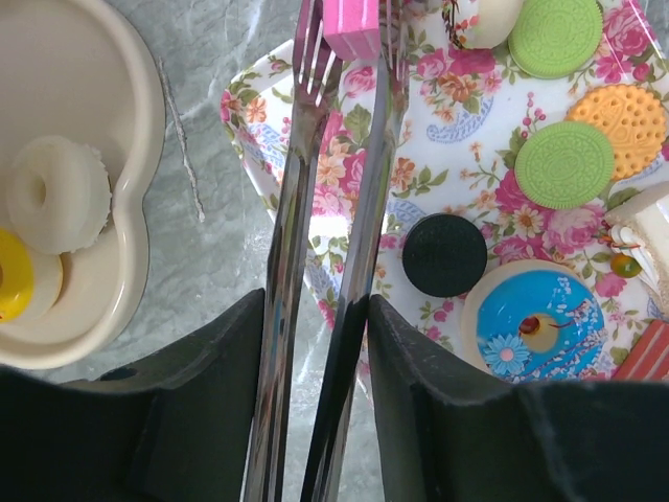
[request] The surface at (186,229) to the surface at (112,138), how far?
[reply] The surface at (112,138) lies at a distance from the surface at (186,229) of about 71 millimeters.
[request] Next, the distance between the surface at (572,109) and the surface at (316,258).
[reply] As the crow flies, the surface at (572,109) to the surface at (316,258) is 160 millimeters.
[request] Which of these two is further from the camera: the surface at (572,109), the surface at (186,229)?
[reply] Of the surface at (572,109) and the surface at (186,229), the one sitting further away is the surface at (186,229).
[request] Depth to the surface at (134,98), please.
[reply] From the viewpoint of this photo, the surface at (134,98) is 244 millimeters away.
[request] What's the distance to the surface at (259,139) from the camera position?
[reply] The surface at (259,139) sits 246 millimeters from the camera.
[request] Estimate how far from the lens the surface at (112,138) is.
[reply] The distance between the lens and the surface at (112,138) is 252 millimeters.
[request] What is the depth value of the surface at (316,258)?
[reply] The range from the camera to the surface at (316,258) is 247 millimeters.
[request] How far do you reckon the surface at (259,139) is from the surface at (127,187)?
[reply] The surface at (259,139) and the surface at (127,187) are 86 millimeters apart.
